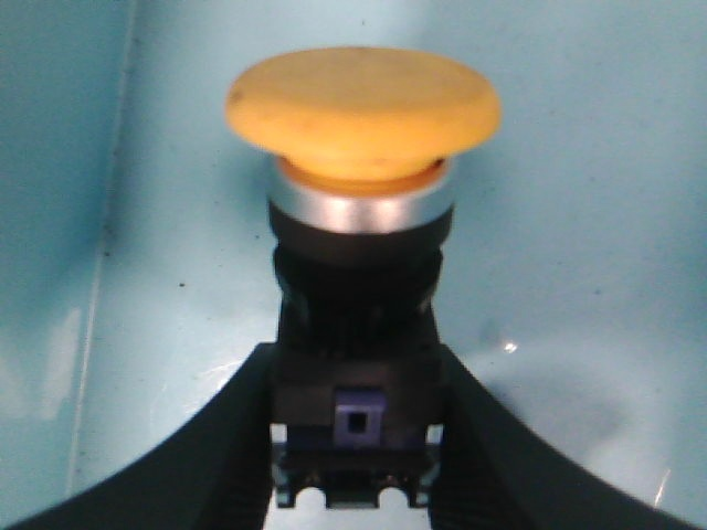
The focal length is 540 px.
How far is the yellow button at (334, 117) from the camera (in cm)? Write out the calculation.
Physical size ≈ 4.3 cm
Opposite edges: (227, 117), (499, 117)
Size in the image = 499 - 227 = 272 px
Distance = focal length × physical size / size in the image = 540 × 4.3 / 272 = 8.5 cm
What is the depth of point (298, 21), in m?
0.15
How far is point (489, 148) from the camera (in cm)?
14.9
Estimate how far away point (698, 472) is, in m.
0.16
